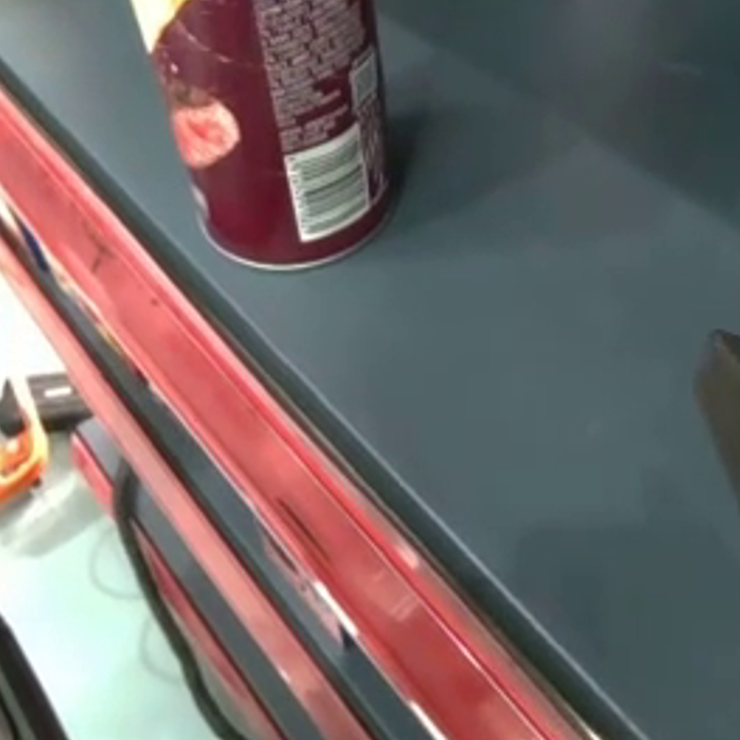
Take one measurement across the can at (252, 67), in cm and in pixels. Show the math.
Real size ~ 6.3 cm
Endpoints: (159, 77), (377, 54)
Size in pixels = sqrt((377 - 159)**2 + (77 - 54)**2) = 219 px
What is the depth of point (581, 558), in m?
0.222
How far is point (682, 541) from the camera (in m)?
0.219
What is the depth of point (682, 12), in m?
0.337
